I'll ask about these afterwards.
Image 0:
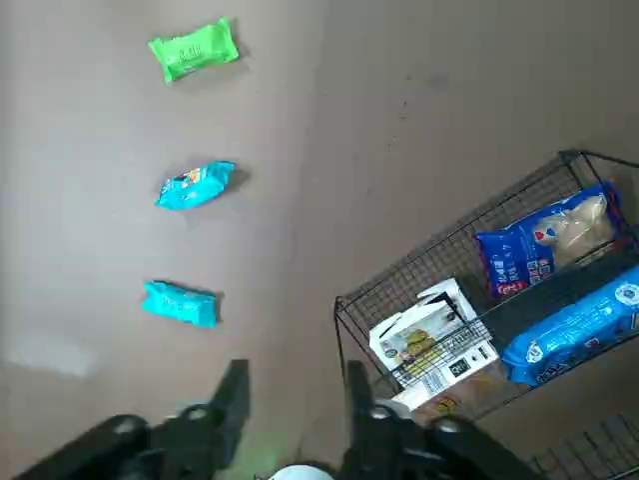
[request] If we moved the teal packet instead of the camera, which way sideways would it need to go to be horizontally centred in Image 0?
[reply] right
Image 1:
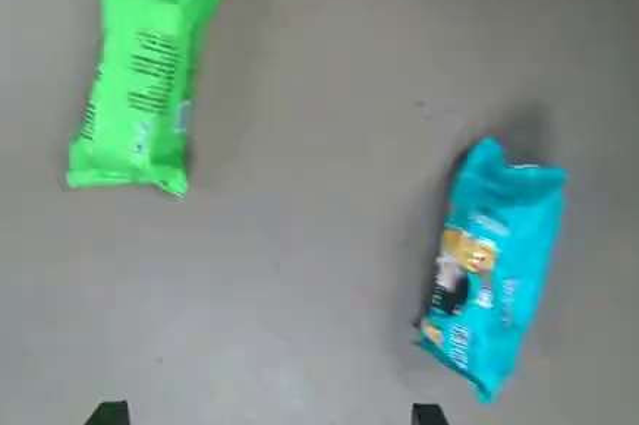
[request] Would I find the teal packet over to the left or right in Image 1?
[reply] right
